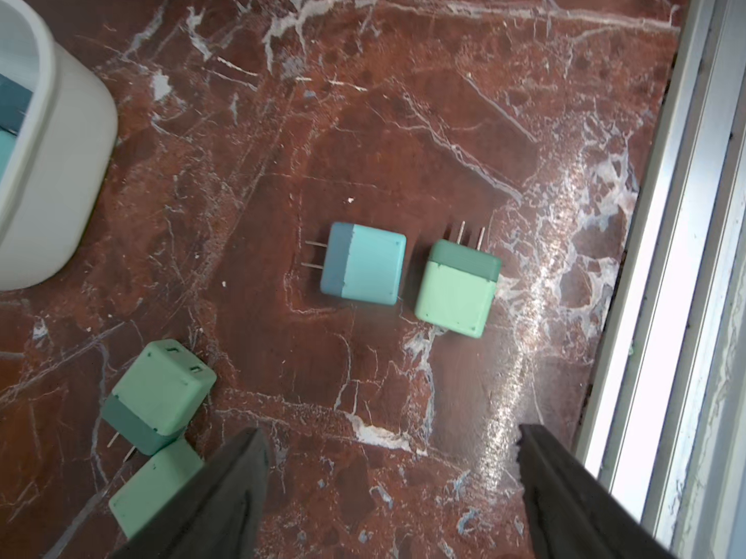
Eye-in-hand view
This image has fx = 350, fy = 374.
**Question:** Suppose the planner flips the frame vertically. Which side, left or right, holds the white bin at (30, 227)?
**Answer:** Left

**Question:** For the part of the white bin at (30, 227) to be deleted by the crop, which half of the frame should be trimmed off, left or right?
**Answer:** Left

